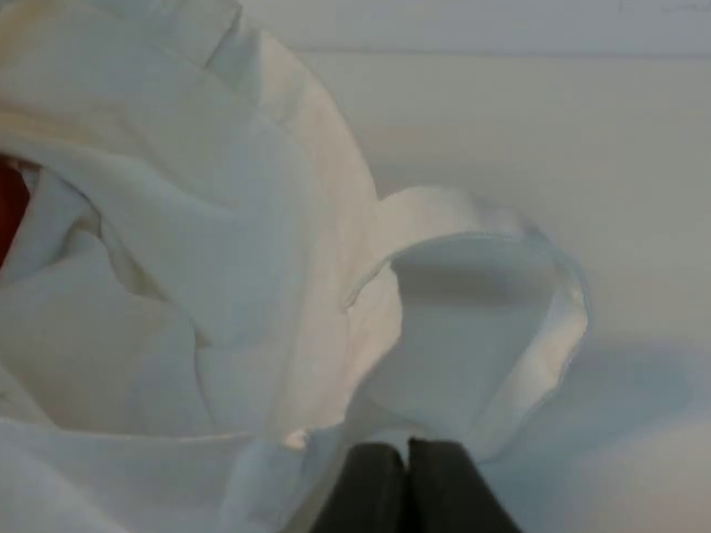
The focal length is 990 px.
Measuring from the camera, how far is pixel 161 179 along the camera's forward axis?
0.34m

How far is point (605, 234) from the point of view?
42.7cm

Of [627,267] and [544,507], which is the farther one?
[627,267]

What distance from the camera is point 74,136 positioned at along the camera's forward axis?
0.33 m

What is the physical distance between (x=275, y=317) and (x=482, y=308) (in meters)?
0.08

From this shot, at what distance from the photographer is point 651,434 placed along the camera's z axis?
33.4 centimetres

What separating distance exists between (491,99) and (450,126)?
40mm

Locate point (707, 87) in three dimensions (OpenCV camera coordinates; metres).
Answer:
(0.194, -0.099, 0.549)

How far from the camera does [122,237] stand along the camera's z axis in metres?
0.35

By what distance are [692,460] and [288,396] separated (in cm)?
13.4

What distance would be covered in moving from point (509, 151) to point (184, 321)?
200 mm

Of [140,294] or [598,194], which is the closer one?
[140,294]

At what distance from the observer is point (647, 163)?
1.566 feet

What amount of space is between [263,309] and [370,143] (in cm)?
15.3

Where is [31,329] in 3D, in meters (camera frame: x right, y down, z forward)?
(-0.100, 0.019, 0.308)

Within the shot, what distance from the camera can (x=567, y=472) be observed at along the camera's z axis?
31.9 centimetres

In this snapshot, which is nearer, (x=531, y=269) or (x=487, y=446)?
(x=487, y=446)

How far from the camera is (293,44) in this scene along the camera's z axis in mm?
568

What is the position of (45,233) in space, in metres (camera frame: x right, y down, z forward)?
(-0.103, -0.011, 0.331)

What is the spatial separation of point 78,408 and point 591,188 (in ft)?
0.84

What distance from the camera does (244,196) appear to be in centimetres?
34.5
